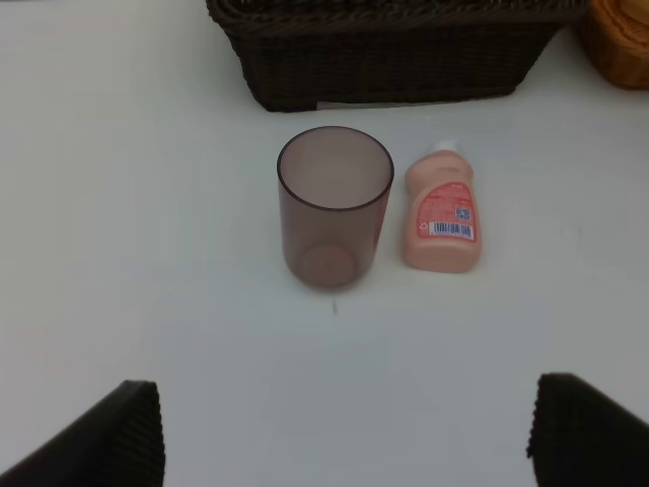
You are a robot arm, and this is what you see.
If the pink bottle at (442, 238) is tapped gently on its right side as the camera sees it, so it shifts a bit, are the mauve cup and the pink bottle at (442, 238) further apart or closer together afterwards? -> closer together
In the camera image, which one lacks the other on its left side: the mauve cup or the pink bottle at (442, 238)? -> the mauve cup
